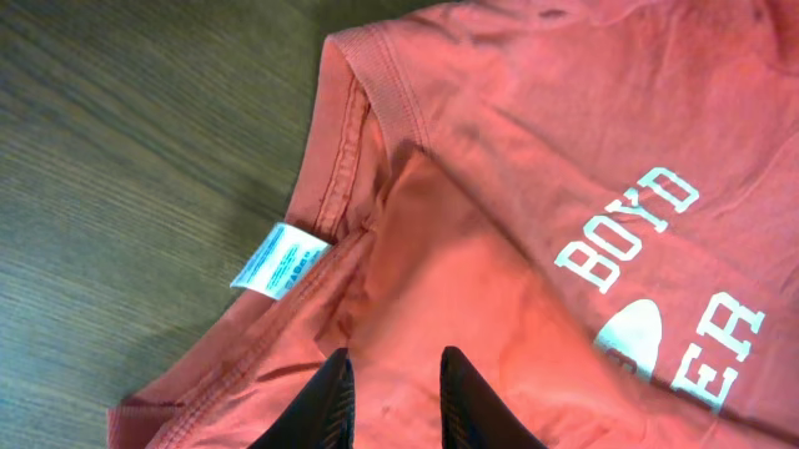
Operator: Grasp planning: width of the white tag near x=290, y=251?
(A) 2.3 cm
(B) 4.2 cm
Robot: (A)
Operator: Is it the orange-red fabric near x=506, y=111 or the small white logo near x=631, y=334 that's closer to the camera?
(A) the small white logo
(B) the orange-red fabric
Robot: (B)
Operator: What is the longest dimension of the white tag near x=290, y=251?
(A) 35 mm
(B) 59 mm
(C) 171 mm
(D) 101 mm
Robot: (A)
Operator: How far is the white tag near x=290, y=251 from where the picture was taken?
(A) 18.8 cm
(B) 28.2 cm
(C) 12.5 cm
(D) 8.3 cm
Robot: (A)
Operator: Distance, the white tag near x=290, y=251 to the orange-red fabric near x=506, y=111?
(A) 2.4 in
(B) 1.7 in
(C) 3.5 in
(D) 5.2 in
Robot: (D)
